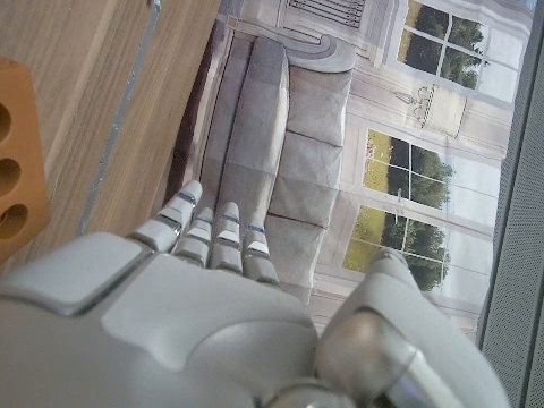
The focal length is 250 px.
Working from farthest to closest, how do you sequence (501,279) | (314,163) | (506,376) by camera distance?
1. (501,279)
2. (506,376)
3. (314,163)

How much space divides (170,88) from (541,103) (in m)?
1.783

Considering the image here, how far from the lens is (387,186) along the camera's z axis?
2.013 ft

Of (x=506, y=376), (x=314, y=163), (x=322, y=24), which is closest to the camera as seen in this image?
(x=314, y=163)

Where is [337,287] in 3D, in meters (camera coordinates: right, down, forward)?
(0.162, 0.191, 0.614)

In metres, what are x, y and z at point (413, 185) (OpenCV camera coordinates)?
(0.355, -0.043, 0.630)

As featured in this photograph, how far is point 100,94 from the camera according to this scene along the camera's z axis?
0.262 meters

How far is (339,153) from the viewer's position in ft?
1.988

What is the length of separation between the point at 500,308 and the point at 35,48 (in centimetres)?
163.9

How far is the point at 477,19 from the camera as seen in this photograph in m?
0.696

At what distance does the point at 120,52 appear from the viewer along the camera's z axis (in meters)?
0.276

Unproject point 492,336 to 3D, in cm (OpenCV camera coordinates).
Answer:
(101.3, 56.1, 112.3)

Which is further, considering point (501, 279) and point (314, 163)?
point (501, 279)

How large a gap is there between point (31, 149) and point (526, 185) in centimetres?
174.3

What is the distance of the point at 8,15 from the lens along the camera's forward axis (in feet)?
0.513

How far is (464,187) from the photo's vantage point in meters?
0.659

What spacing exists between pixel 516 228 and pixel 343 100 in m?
1.183

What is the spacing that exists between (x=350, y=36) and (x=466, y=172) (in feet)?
1.475

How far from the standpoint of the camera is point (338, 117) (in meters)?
0.629

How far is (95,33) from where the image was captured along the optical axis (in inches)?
9.13

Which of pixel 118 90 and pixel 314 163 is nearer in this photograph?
pixel 118 90

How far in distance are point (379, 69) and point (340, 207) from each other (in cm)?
35.6

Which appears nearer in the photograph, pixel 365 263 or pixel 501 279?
pixel 365 263
